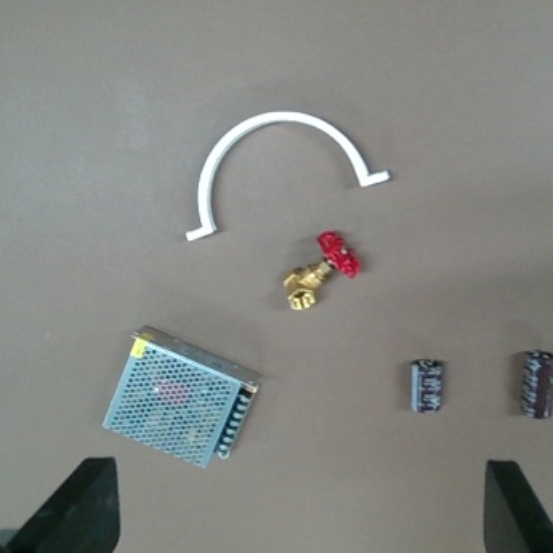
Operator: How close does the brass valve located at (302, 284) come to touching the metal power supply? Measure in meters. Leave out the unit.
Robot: 0.080
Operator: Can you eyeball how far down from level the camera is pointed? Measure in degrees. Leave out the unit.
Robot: 78
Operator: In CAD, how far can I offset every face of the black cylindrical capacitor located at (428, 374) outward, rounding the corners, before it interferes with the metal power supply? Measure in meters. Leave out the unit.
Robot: 0.152
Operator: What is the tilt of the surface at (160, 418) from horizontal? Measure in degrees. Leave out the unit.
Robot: 7
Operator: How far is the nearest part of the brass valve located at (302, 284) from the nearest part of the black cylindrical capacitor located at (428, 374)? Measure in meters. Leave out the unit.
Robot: 0.108
